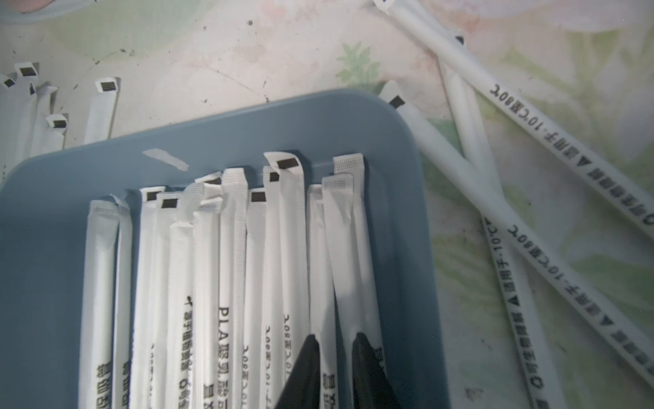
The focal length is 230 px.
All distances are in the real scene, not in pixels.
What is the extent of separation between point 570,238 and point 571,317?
3.1 centimetres

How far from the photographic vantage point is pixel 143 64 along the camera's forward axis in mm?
151

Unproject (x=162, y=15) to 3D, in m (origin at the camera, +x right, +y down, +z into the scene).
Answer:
(-0.111, -0.121, 0.152)

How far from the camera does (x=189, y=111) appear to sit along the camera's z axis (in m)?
0.14

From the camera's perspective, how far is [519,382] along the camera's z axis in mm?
96

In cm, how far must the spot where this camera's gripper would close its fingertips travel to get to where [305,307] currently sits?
1.9

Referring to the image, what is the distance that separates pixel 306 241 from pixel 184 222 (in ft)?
0.21

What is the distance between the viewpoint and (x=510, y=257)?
100mm

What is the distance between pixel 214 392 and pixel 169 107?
0.500 ft

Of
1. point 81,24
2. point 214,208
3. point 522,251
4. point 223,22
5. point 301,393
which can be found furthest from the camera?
point 81,24

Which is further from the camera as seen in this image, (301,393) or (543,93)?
(543,93)

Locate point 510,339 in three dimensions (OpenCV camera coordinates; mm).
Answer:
(77, 51, 98)

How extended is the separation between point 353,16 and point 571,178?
0.13 meters

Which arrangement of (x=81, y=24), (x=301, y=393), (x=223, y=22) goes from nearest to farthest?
(x=301, y=393) → (x=223, y=22) → (x=81, y=24)

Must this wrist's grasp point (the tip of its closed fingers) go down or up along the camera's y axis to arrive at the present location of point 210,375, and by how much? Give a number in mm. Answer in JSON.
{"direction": "down", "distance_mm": 22}

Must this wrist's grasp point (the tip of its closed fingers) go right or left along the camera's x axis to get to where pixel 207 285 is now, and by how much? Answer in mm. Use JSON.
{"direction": "left", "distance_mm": 61}

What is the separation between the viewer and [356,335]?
0.308ft

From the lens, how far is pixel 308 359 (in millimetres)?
80

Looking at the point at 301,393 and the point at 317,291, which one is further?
the point at 317,291

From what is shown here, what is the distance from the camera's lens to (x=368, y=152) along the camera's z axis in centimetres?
10.7

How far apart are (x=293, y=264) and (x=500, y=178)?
0.337 feet

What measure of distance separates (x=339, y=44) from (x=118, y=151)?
119 millimetres

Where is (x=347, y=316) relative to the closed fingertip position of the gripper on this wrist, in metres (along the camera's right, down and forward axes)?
(0.007, -0.007, 0.007)

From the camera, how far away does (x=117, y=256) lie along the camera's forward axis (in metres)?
0.13

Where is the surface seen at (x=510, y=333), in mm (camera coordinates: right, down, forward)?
(77, 48, 98)

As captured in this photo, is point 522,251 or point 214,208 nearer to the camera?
point 522,251

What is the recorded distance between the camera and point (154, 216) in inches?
4.92
